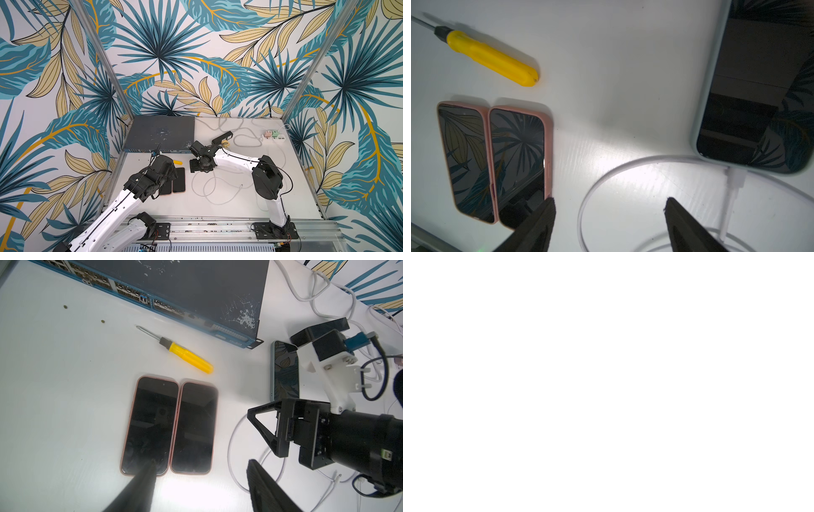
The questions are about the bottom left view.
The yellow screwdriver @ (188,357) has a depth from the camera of 26.8 centimetres.
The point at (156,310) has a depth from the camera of 27.4 centimetres.
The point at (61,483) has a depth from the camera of 20.0 centimetres.
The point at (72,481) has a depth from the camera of 20.4 centimetres.
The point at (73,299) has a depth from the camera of 24.4 centimetres.
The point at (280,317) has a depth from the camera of 37.4 centimetres.
